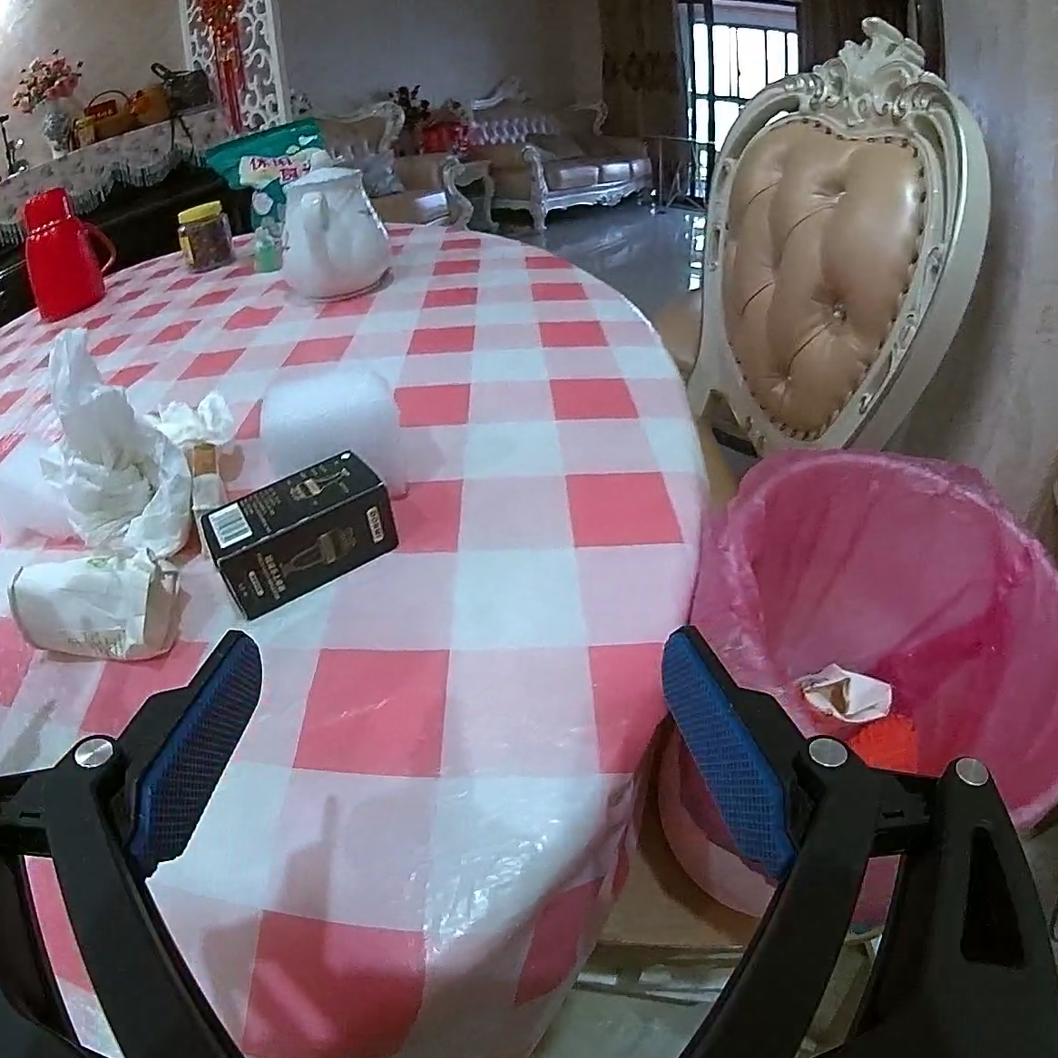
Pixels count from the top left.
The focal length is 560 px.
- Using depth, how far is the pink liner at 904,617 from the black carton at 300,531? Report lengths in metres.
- About 0.393 metres.
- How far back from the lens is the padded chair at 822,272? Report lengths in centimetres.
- About 45.4 centimetres.
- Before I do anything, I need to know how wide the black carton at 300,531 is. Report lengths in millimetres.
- About 55 millimetres.
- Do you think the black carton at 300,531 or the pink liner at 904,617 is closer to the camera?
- The black carton.
